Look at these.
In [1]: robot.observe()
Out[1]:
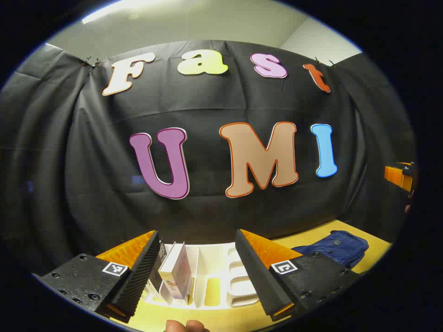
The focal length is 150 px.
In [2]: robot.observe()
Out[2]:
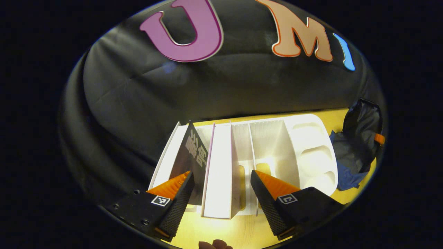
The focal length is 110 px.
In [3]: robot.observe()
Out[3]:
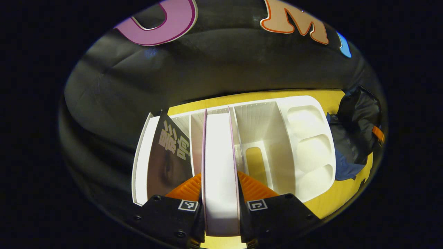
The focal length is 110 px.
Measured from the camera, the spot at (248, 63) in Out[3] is eleven inches away.
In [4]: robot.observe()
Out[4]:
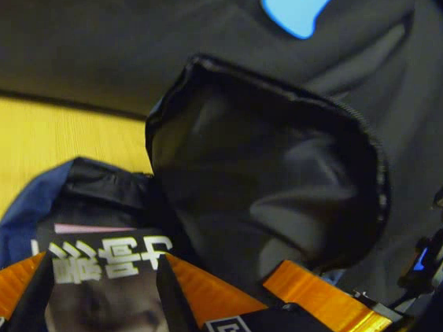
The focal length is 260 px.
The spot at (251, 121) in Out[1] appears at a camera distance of twenty-two inches.
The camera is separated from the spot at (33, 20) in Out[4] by seven inches.
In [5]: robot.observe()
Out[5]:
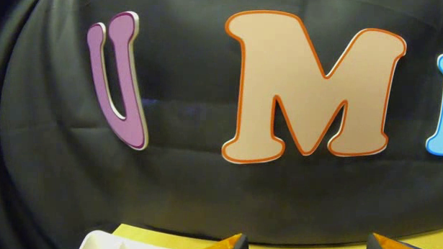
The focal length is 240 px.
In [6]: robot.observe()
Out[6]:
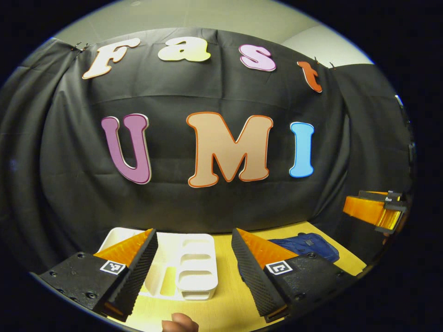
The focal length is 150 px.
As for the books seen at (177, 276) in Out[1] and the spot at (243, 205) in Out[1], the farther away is the spot at (243, 205) in Out[1].
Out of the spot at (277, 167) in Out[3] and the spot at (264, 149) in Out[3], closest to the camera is the spot at (277, 167) in Out[3].
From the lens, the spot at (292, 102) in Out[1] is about twenty-three inches away.
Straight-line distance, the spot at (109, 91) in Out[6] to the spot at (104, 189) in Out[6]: twenty inches.
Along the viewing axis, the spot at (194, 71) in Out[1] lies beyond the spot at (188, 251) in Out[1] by six inches.
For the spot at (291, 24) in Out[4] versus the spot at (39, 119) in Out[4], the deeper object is the spot at (291, 24) in Out[4].
